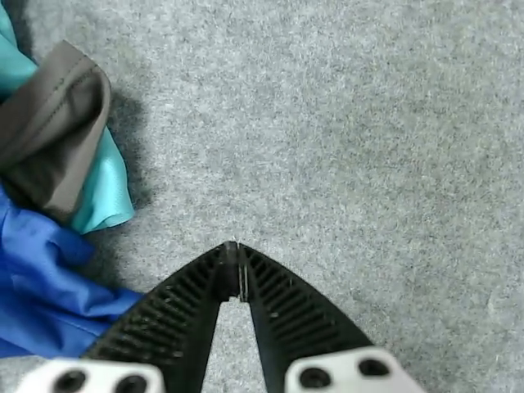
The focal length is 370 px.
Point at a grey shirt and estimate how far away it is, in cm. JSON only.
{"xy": [49, 130], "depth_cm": 18.2}
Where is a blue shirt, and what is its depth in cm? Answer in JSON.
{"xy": [42, 286], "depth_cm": 17.8}
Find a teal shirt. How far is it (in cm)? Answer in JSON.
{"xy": [106, 188], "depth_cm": 19.4}
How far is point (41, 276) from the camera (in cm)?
17.6
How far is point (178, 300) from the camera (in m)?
0.098
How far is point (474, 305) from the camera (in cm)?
21.5
